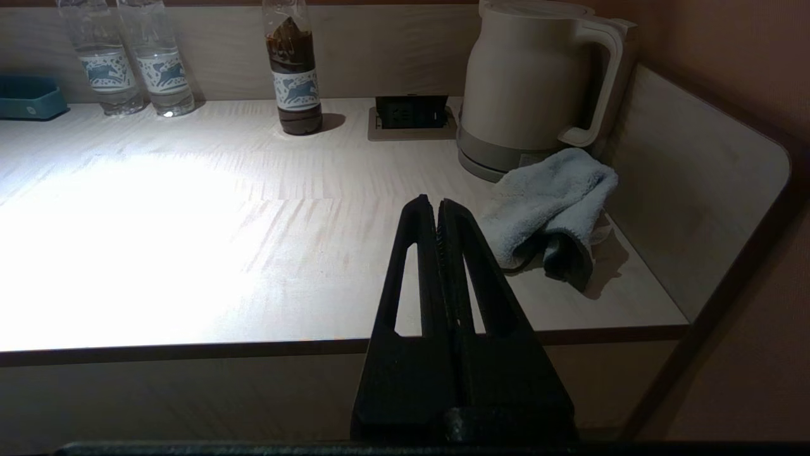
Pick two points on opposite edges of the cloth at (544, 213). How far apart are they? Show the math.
Actual span ≈ 11.7 cm
Opposite edges: (532, 259), (563, 149)
Span in pixels = √((563 − 532)² + (259 − 149)²) = 114 px
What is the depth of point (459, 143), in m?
0.542
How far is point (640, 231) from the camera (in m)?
0.398
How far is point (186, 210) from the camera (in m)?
0.462
